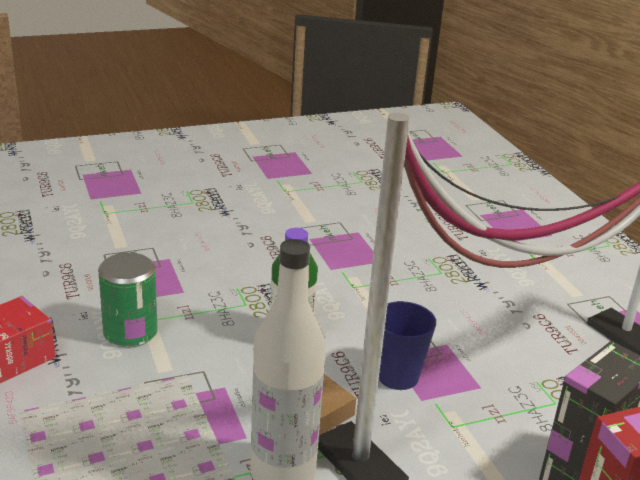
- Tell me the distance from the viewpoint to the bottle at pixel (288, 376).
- That's 0.929 m.
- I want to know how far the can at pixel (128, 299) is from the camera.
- Estimated at 1.179 m.
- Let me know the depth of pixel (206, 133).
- Roughly 1.832 m from the viewpoint.
